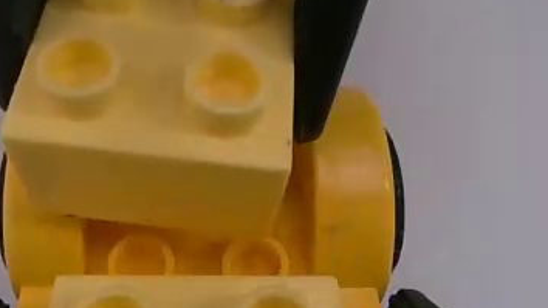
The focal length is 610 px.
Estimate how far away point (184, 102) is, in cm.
7.0
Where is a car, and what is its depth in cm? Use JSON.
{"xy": [355, 183], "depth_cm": 8.4}
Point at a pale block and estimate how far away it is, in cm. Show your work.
Pixel: (152, 106)
Opposite edges: (26, 65), (293, 96)
Size in pixels = √((293 - 26)² + (96 - 65)²) = 269 px
Actual size ≈ 3.2 cm
Depth = focal length × actual size / size in pixels = 610 × 3.2 / 269 = 7.3 cm
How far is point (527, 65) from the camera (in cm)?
14.3
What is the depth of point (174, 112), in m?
0.07
